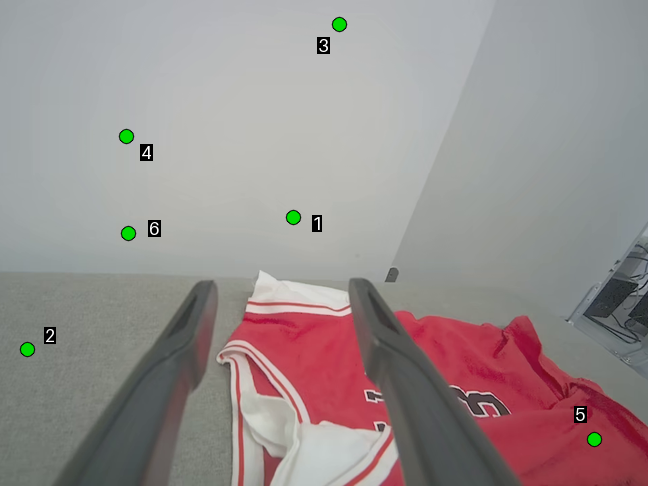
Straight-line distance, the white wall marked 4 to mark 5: 651 mm.
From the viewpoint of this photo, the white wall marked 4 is 468 mm away.
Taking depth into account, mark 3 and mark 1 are 344 mm apart.
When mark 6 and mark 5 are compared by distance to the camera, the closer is mark 5.
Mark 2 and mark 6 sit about 311 mm from each other.
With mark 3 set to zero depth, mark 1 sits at 137 mm.
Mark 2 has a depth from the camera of 257 mm.
